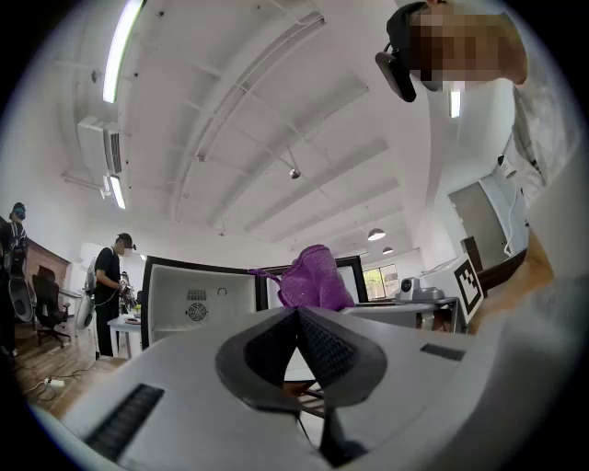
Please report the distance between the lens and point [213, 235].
4670 mm.
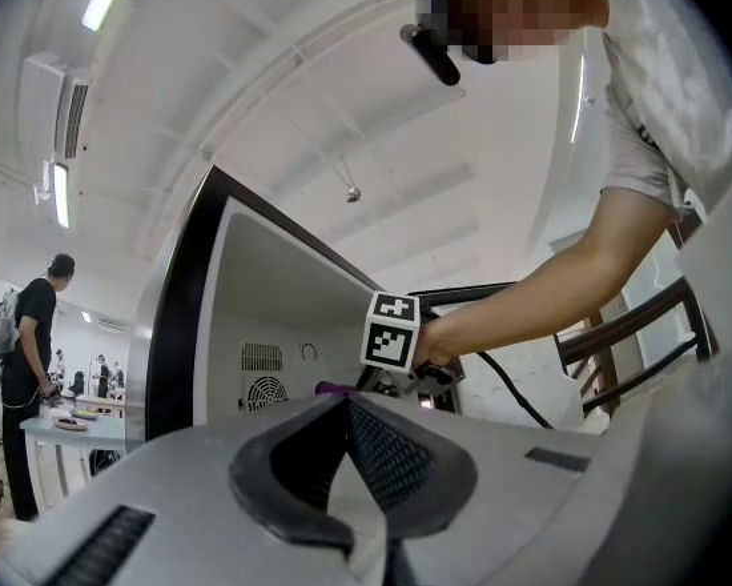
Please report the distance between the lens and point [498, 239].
3659 mm.
